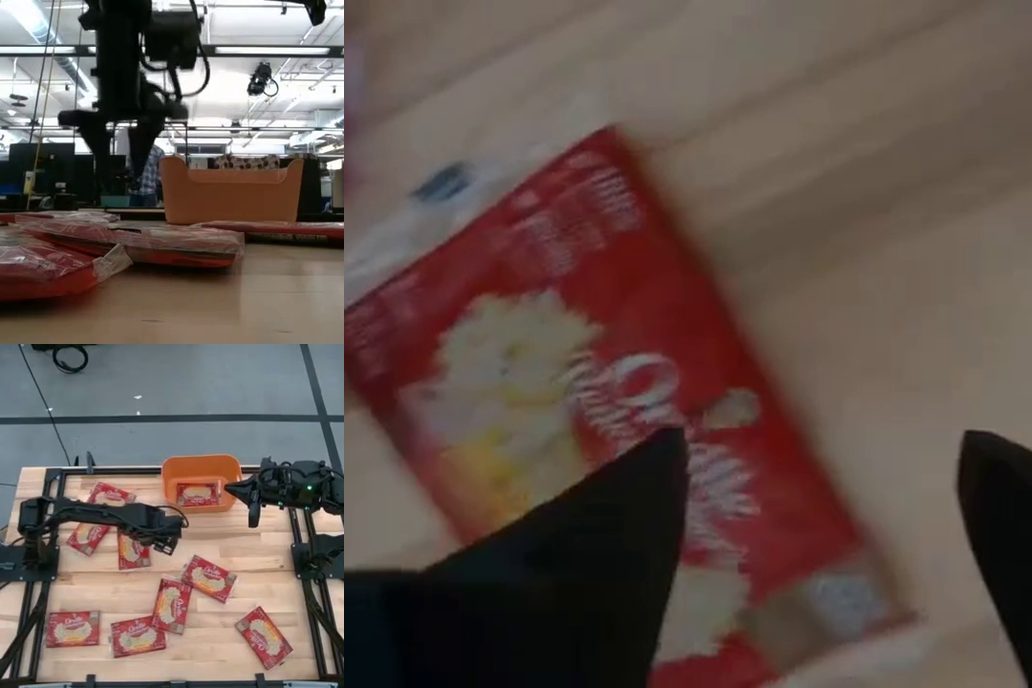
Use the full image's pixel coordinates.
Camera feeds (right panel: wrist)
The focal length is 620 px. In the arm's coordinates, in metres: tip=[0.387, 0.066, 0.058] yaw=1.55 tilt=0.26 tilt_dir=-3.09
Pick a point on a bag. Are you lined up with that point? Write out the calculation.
Bag: pixel (587, 391)
Going straight down, the gripper lands at: (814, 396)
Gap right in the image ≈ -0.064 m
Gap up in the image ≈ 0.003 m
Image right, in the arm's axes = (cos(yaw), sin(yaw)) = (cos(1.55), sin(1.55)) = (0.021, 1.000)
Image up, in the arm's axes = (-sin(yaw), cos(yaw)) = (-1.000, 0.021)
Move = gap right × image right + gap up × image up = -0.064 × (0.021, 1.000) + 0.003 × (-1.000, 0.021) = (-0.004, -0.064) m
Target = tip + move = (0.387, 0.066) + (-0.004, -0.064) = (0.383, 0.002) m
Length of the move = √((-0.004)² + (-0.064)²) = 0.064 m
Lined up (within 0.02 m)? 0.064 ≥ 0.02, so no
